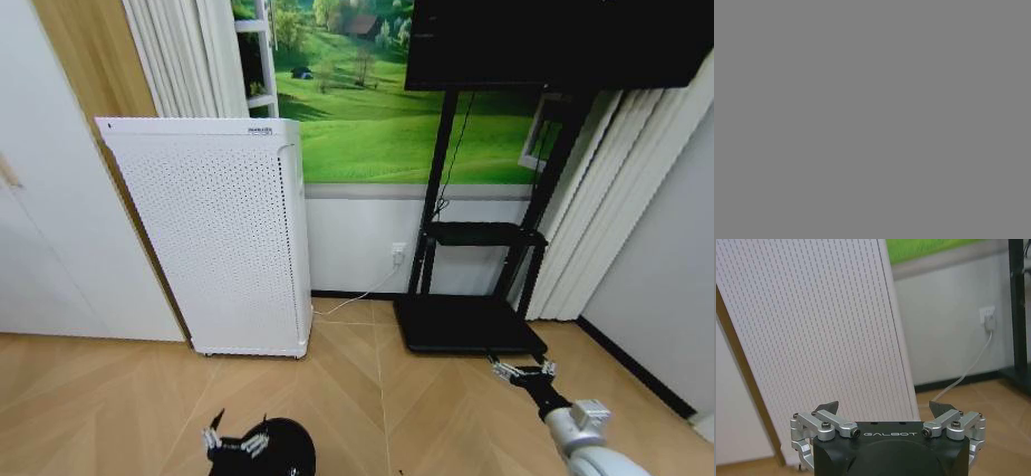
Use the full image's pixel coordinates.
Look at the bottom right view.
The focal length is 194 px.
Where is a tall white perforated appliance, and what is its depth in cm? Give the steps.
Pixel: (815, 337)
Endpoints: (744, 351), (900, 320)
Size in pixels = √((900 − 744)² + (351 − 320)²) = 159 px
True size ≈ 54.1 cm
Depth = focal length × true size ÷ size in pixels = 194 × 54.1 ÷ 159 = 66.0 cm
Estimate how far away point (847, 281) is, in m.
0.581
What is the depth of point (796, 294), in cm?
60.0
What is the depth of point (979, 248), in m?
0.996
